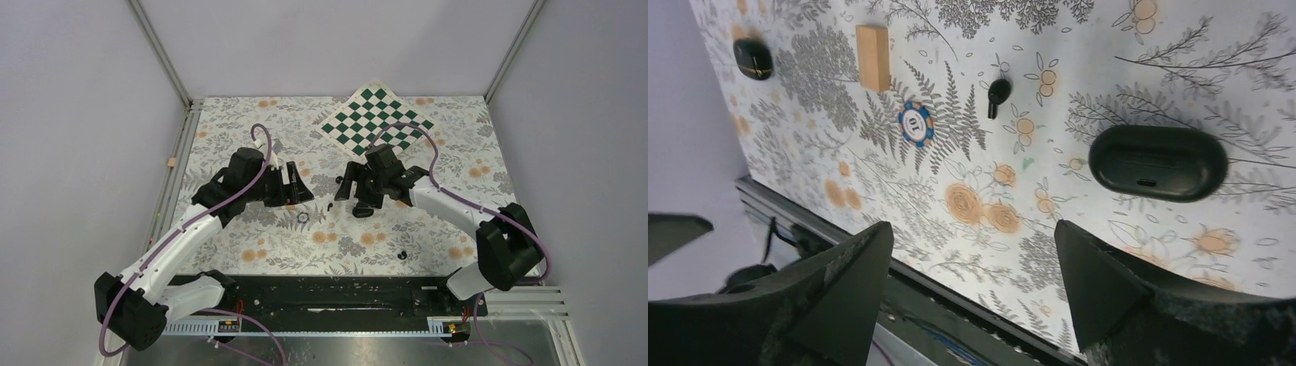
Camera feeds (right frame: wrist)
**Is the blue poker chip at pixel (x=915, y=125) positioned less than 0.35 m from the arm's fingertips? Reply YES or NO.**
YES.

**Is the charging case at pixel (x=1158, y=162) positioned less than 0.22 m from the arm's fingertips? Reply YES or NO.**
YES.

